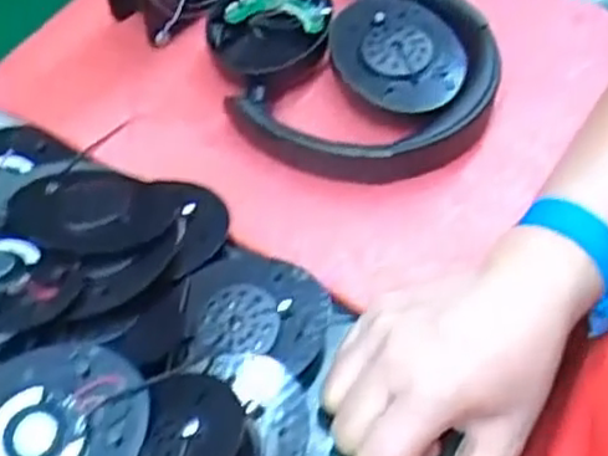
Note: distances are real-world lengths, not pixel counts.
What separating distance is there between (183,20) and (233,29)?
3.5cm

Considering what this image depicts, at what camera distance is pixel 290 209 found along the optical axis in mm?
439

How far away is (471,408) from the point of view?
338 millimetres

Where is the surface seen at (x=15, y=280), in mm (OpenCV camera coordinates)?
(-129, 23, 365)

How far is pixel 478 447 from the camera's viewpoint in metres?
0.35

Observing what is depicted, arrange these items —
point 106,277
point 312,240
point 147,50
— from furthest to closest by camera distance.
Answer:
point 147,50 > point 312,240 > point 106,277

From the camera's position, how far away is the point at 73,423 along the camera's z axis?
32.2 cm

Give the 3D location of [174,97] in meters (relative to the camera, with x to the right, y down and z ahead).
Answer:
(-0.076, -0.076, 0.476)

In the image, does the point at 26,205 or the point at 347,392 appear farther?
the point at 26,205

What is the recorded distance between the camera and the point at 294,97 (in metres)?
0.48

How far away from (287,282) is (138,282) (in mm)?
71

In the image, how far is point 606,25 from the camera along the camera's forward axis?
1.702 ft

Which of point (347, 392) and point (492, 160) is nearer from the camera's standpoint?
point (347, 392)

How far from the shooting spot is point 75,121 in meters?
0.46

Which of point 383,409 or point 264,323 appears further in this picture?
point 264,323

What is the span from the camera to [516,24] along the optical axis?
0.52 m

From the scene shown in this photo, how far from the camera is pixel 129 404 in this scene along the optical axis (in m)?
0.33

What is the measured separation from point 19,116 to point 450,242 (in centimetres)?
25.6

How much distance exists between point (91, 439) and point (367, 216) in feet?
0.61

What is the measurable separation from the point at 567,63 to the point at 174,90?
0.24 m

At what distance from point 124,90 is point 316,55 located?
0.11m

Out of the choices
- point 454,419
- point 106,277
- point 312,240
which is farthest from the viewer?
point 312,240

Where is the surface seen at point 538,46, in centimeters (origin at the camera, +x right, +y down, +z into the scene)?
(14.8, -11.4, 51.3)
